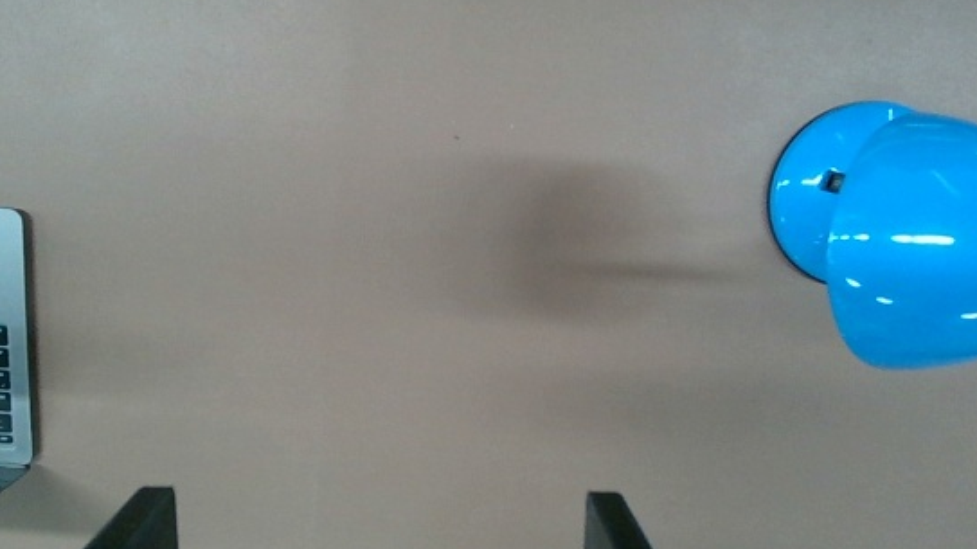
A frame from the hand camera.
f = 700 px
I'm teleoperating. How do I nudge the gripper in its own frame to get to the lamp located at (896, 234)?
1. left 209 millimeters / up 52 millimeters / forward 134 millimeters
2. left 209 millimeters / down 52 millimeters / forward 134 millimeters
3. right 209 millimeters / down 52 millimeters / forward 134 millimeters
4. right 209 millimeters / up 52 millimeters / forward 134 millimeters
4
